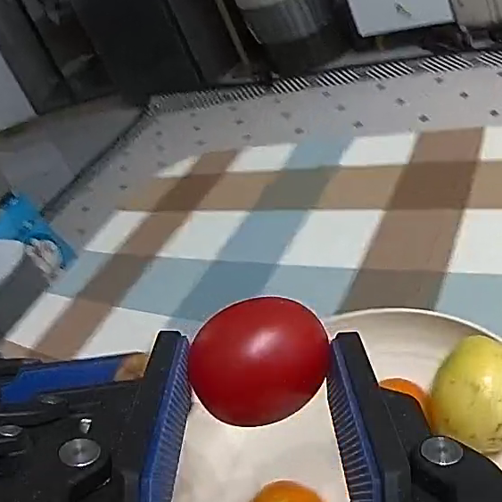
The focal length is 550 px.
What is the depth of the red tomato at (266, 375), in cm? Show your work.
True size ~ 2.9 cm
Edge pixels: (231, 304), (288, 417)
Size in pixels = sqrt((288 - 231)**2 + (417 - 304)**2) = 127 px
Distance from the camera = focal length * true size / size in pixels = 550 * 2.9 / 127 = 12.6 cm
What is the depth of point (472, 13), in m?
1.58
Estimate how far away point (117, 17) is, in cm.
216.3
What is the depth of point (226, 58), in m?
2.26
